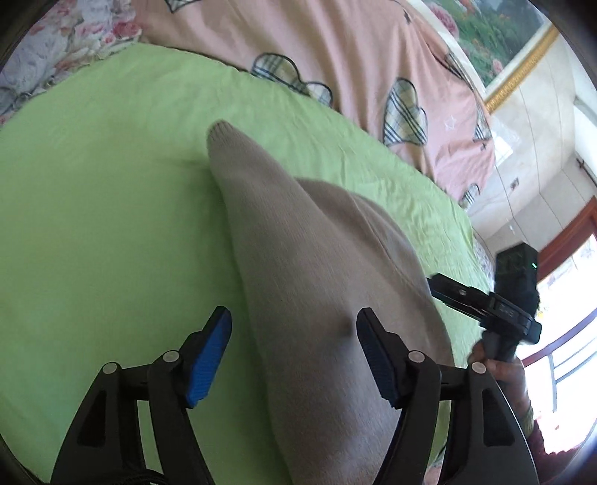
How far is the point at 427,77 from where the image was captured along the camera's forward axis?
1.257 feet

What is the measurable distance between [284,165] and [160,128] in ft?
0.555

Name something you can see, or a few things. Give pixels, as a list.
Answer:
- green sheet (93, 224)
- pink quilt (336, 49)

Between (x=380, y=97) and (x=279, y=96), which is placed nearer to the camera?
(x=279, y=96)

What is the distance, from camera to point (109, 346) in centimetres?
9.8

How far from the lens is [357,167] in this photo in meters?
0.426

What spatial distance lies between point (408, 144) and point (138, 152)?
655mm

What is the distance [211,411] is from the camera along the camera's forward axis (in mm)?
114

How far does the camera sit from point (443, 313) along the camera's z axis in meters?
0.343

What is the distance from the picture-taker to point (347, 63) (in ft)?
1.164

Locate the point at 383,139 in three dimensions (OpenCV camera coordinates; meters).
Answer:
(0.240, -0.300, 0.537)

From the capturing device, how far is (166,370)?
0.211ft

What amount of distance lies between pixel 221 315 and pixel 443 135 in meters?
0.788

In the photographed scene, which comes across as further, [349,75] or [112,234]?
[349,75]

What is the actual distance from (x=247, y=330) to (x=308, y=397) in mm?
71

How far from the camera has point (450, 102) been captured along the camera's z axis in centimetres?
45.9

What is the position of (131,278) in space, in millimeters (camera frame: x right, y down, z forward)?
(-111, 19, 127)

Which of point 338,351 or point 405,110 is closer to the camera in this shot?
point 338,351
